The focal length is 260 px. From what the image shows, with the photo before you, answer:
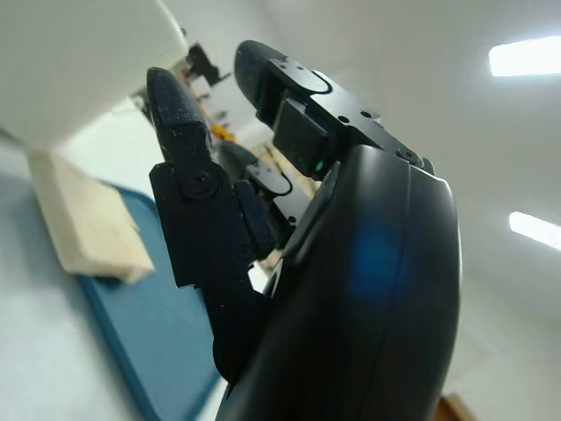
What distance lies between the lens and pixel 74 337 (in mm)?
162

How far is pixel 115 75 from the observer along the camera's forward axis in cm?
20.0

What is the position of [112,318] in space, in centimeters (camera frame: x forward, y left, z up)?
(19.4, 11.7, -8.4)

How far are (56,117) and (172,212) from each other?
20.3cm

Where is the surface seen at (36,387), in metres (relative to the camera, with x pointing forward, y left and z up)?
(0.128, 0.119, -0.092)

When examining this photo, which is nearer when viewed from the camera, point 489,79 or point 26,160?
point 26,160

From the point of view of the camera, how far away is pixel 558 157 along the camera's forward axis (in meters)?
2.051

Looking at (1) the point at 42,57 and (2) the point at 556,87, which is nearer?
(1) the point at 42,57

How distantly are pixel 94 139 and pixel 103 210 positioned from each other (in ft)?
0.534

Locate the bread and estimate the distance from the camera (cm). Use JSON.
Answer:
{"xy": [87, 224], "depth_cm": 18.4}

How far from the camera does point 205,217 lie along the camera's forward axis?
0.239 feet

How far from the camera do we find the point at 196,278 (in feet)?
0.231

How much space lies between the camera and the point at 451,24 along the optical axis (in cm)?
209.8

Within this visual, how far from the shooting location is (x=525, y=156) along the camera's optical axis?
2.250 m

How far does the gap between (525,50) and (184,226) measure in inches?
109.13

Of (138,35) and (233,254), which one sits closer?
(233,254)

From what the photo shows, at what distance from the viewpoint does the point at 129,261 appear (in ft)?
0.688

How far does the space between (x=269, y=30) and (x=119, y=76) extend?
4.284m
